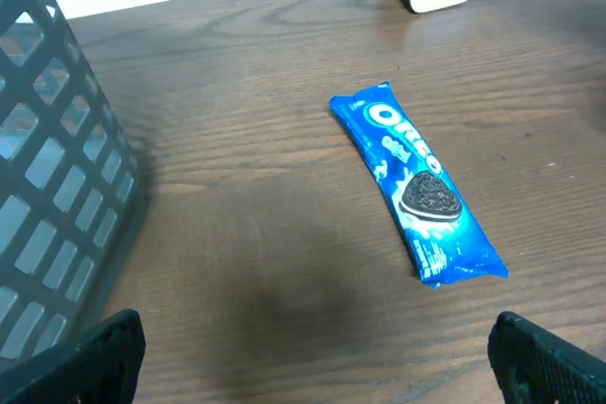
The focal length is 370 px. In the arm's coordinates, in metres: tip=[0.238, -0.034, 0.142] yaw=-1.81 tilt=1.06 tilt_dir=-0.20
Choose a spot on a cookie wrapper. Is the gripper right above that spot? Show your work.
Cookie wrapper: at (453, 256)
Where the gripper would land: (328, 401)
Error right in the image: about 0.085 m
Error up in the image: about 0.081 m
Image right, in the arm's axes = (cos(yaw), sin(yaw)) = (cos(-1.81), sin(-1.81)) = (-0.237, -0.972)
Image up, in the arm's axes = (-sin(yaw), cos(yaw)) = (0.972, -0.237)
Move = error right * image right + error up * image up = 0.085 * (-0.237, -0.972) + 0.081 * (0.972, -0.237) = (0.059, -0.102) m
Goal = tip + move = (0.238, -0.034) + (0.059, -0.102) = (0.297, -0.136) m
Distance to move = sqrt(0.059^2 + (-0.102)^2) = 0.118 m
Lined up (within 0.02 m)? 0.118 >= 0.02, so no
